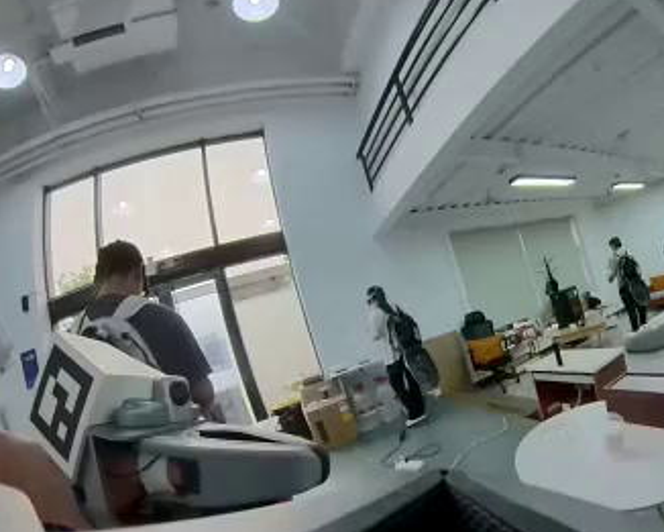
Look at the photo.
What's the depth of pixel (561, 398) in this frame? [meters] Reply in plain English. Pixel (561, 398) lies at roughly 1.67 metres from the camera.
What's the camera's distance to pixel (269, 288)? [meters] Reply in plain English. From the viewpoint of this photo, pixel (269, 288) is 4.58 metres away.
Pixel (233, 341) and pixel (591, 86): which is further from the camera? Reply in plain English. Out of pixel (233, 341) and pixel (591, 86), the one further from the camera is pixel (233, 341).
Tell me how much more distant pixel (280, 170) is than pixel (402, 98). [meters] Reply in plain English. Subtracting the depth of pixel (402, 98) from that of pixel (280, 170) gives 1.47 metres.
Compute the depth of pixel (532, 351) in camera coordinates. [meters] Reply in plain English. The depth of pixel (532, 351) is 4.20 metres.
